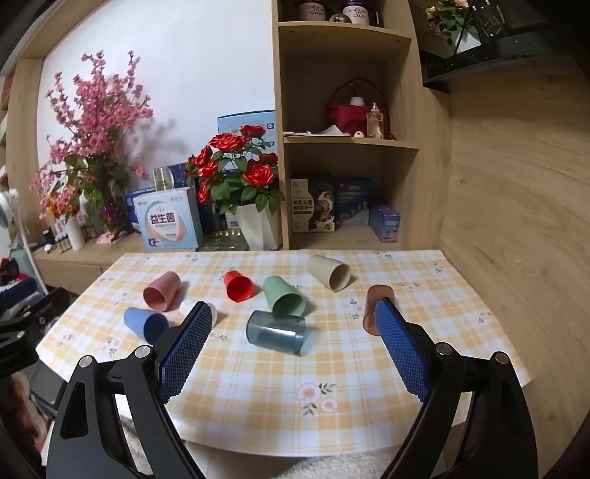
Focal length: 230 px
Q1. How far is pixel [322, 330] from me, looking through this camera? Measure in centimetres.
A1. 41.7 centimetres.

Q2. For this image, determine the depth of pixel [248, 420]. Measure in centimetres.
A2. 25.2 centimetres.

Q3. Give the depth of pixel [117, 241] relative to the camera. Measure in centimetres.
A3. 94.2 centimetres.

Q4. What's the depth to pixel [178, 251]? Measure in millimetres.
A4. 818 millimetres.

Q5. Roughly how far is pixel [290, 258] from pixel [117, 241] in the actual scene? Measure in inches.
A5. 37.3 inches.

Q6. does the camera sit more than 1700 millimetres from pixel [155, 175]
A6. No.

